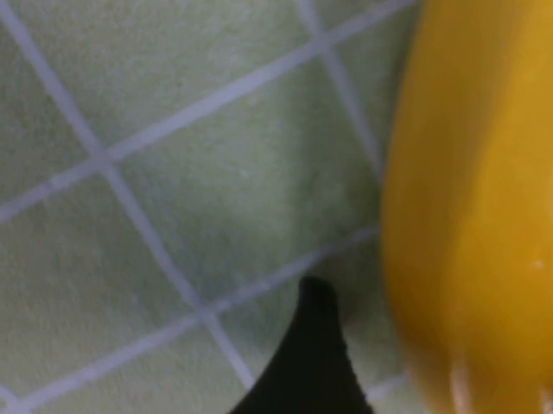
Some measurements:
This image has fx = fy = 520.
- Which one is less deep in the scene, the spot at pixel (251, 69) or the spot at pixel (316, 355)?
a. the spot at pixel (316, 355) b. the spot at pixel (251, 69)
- a
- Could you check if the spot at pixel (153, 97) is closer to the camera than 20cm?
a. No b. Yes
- b
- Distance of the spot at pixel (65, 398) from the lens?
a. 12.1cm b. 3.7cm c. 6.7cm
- a
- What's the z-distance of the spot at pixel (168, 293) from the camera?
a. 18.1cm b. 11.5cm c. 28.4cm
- b
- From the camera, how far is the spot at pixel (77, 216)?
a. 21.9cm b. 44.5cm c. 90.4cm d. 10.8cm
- d
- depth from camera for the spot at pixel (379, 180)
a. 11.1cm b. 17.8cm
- a
